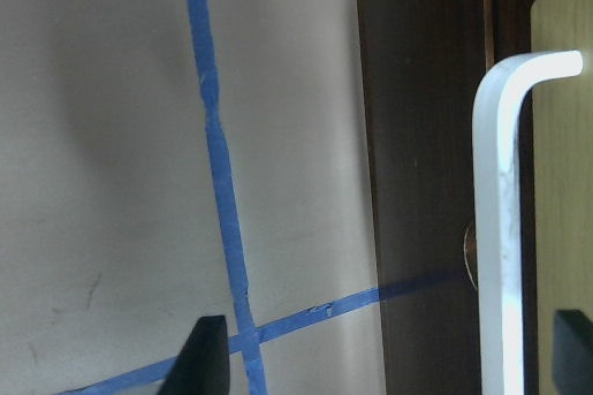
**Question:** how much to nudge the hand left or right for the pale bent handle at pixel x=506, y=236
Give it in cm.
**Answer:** right: 3.6

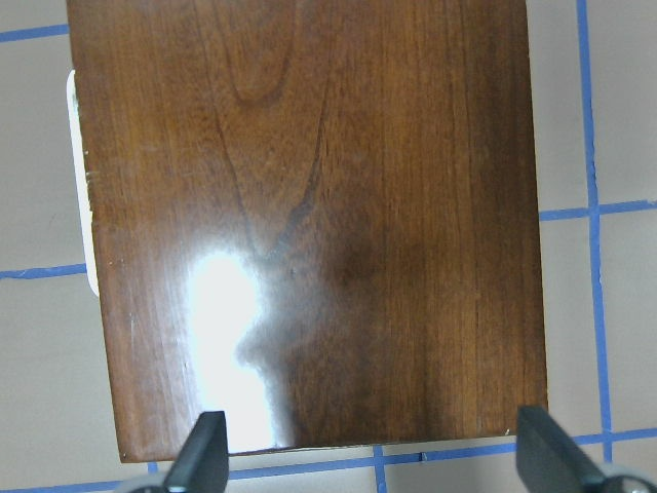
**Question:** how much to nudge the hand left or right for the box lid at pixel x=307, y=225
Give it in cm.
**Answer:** left: 2.7

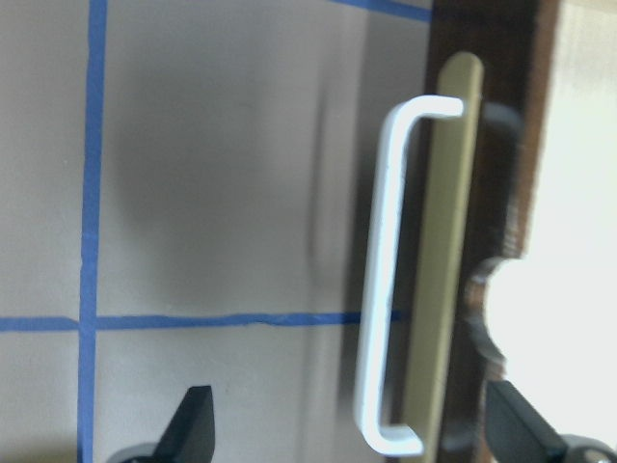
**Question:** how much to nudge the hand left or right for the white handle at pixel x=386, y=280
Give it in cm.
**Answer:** right: 2.1

